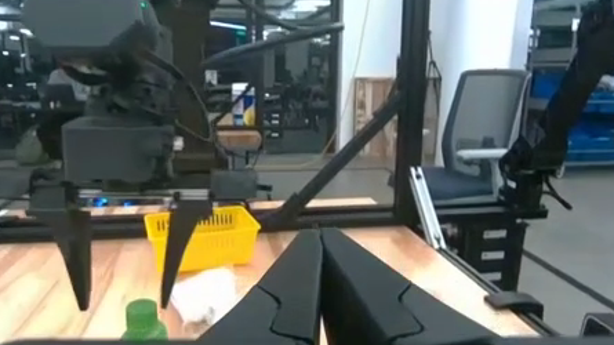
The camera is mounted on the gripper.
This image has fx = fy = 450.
Compute the depth of pixel <352, 116> in camera coordinates. (Unit: centimeters) Roughly is fine. Say it as you would aloud. Four hundred seventy-six centimetres
Compute the depth of pixel <544, 264> in camera coordinates. (Unit: centimeters) Roughly is fine. Say it as you would aloud. Two hundred sixty-one centimetres
Compute the depth of pixel <516, 87> in camera coordinates. (Unit: centimeters) Roughly is fine. Say it as you would aloud. Two hundred thirty-two centimetres
Compute the depth of pixel <498, 3> in camera coordinates. (Unit: centimeters) Roughly is fine. Say it as you would aloud. Three hundred seventy-one centimetres
Compute the depth of pixel <512, 29> in camera coordinates. (Unit: centimeters) Roughly is fine. Say it as you would aloud. Three hundred sixty-seven centimetres
Compute the depth of pixel <596, 127> in camera coordinates. (Unit: centimeters) Roughly is fine. Say it as you would aloud. Four hundred forty-nine centimetres
Looking at this photo, what's the depth of pixel <80, 319>? (Unit: centimeters) Roughly is fine. Say it as you would aloud. Forty-eight centimetres
